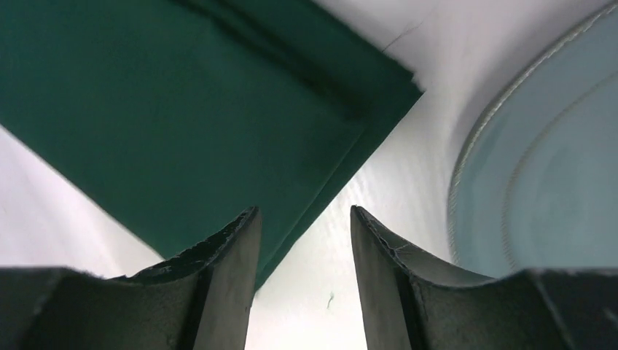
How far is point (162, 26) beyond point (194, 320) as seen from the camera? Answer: 13.9 cm more distance.
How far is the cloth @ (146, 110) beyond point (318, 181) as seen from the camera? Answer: 3.5 cm more distance.
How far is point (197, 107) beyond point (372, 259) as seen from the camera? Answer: 11.7 cm more distance.
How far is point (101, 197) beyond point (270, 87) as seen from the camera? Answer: 9.4 cm more distance.
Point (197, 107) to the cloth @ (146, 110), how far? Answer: Somewhere around 4.8 cm.
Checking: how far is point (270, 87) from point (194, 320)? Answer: I'd say 15.0 cm.
